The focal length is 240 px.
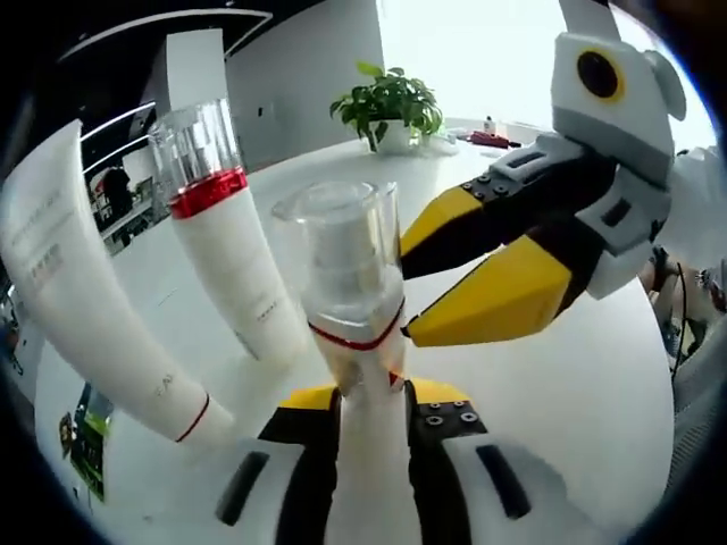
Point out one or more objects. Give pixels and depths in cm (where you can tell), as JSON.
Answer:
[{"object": "tabletop", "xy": [592, 375]}, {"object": "white tube", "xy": [78, 307]}, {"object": "red-banded bottle", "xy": [220, 243], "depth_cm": 9.5}]

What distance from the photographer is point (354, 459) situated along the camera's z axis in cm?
10.0

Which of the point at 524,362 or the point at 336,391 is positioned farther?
the point at 524,362

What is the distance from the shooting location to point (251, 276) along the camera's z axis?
0.11 meters

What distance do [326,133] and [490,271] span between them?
106.99 inches

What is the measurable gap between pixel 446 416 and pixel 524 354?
0.10 metres

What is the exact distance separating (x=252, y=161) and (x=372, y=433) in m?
3.55

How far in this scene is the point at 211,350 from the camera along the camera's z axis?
0.545 feet

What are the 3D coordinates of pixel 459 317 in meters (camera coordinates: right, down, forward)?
(0.024, 0.012, 0.060)

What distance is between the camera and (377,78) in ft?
2.05

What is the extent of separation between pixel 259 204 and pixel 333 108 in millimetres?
470

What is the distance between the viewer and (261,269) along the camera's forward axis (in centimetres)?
11.8

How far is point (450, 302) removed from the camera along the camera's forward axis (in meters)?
0.06

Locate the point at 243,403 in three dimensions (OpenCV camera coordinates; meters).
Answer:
(-0.083, 0.088, 0.128)

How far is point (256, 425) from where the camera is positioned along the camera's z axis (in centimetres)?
11.6

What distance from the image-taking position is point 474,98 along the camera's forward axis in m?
1.56

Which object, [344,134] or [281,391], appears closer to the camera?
[281,391]

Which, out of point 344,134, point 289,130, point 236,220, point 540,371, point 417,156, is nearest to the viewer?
point 236,220
